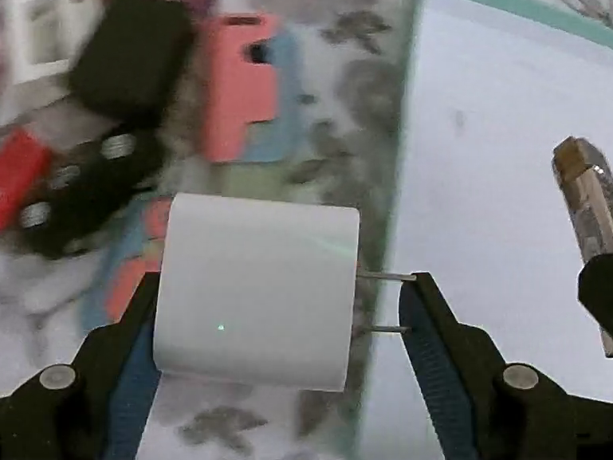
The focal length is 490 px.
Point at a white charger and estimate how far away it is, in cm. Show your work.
Position in the image: (258, 288)
Edge pixels: (159, 283), (354, 302)
Apparent size = √((354 − 159)² + (302 − 283)²) = 196 px
Physical size ≈ 3.9 cm
Depth = focal length × physical size / apparent size = 490 × 3.9 / 196 = 9.8 cm
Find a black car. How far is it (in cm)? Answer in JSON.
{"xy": [95, 201], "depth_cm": 18.9}
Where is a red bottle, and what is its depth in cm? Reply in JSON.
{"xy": [11, 181], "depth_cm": 19.0}
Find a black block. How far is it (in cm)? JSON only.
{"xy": [131, 57], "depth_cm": 18.7}
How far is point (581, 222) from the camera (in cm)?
13.8
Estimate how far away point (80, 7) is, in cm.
20.8
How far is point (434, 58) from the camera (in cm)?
23.5
